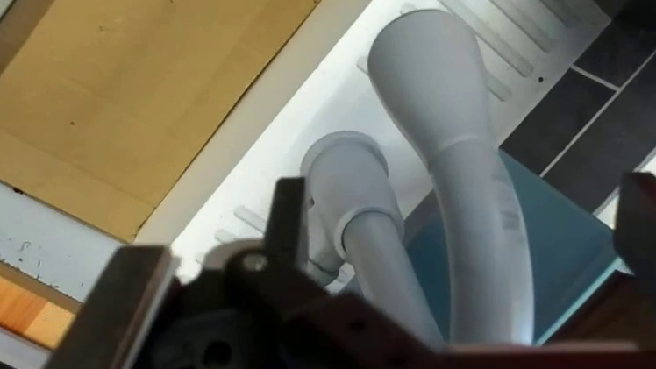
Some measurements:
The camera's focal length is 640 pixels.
In terms of distance to the camera, which is greater: the spot at [482, 42] or the spot at [650, 130]? Answer: the spot at [482, 42]
What's the distance to the spot at [282, 62] from the camera position? Report lengths in centimeters. Answer: about 40.8cm
What depth would a depth sensor at the camera report for the spot at [650, 203]? Report lengths in centimeters. Answer: about 14.4cm
How far back from the lens is the spot at [389, 300]? Report lengths in centimeters. Answer: about 26.0cm
Is the spot at [383, 199] farther from the camera than the spot at [80, 131]? Answer: nope
